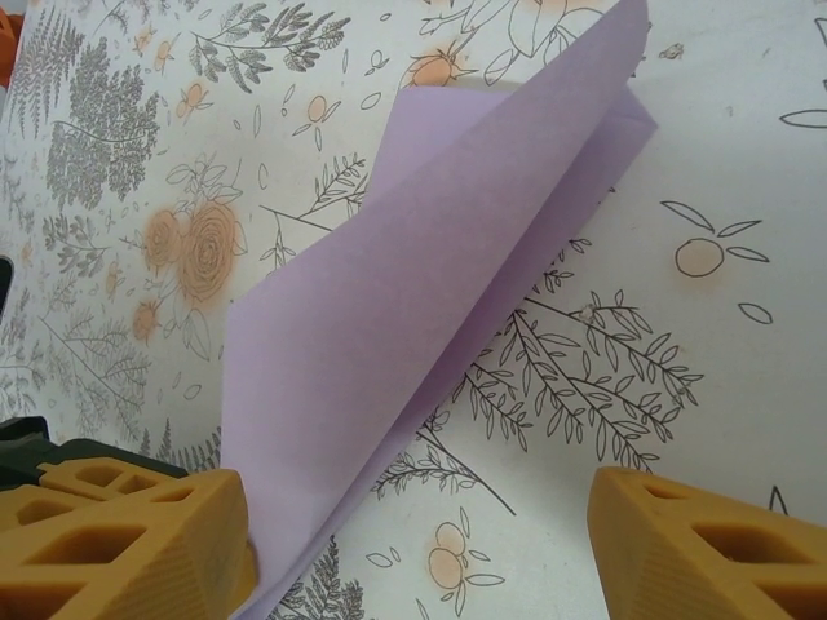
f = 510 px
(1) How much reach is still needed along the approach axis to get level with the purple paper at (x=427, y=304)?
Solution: About 1.3 inches
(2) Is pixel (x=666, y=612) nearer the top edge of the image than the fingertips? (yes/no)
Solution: No
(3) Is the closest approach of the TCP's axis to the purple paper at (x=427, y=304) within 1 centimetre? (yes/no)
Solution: No
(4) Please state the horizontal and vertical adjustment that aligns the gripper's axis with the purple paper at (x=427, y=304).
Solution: Right: 0.1 inches, up: 0.9 inches
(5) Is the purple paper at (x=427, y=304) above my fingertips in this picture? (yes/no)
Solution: Yes
